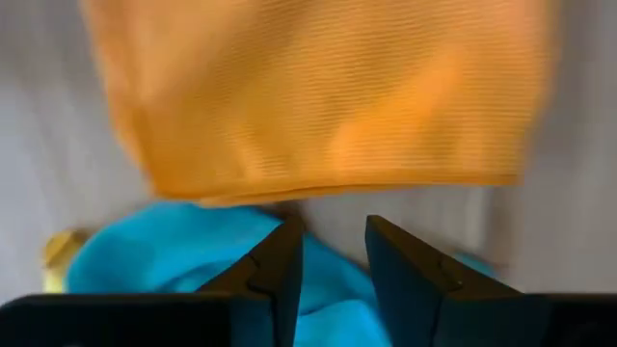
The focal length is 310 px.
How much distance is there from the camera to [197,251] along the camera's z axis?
17.5 centimetres

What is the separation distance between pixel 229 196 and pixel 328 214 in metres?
0.05

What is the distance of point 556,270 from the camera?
0.15 m

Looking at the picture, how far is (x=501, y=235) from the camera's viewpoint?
5.85 inches

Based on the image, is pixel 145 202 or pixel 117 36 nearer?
pixel 117 36

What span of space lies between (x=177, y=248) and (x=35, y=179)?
108 mm

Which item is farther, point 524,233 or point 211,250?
point 211,250

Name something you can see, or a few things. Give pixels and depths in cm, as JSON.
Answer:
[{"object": "light blue towel", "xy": [193, 261], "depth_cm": 17.8}]

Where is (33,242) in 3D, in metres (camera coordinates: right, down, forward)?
(-0.191, 0.045, 0.213)

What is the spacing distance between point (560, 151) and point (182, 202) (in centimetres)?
18.2

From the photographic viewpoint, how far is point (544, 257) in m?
0.15

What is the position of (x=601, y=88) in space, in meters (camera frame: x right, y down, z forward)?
(0.115, -0.035, 0.122)

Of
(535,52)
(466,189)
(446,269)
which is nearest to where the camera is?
(446,269)

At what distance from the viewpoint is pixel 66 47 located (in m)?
0.16

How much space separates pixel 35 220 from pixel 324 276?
19.8 centimetres

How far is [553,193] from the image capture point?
13.8 cm

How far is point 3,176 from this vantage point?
0.20m

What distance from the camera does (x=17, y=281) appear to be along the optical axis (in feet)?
0.74
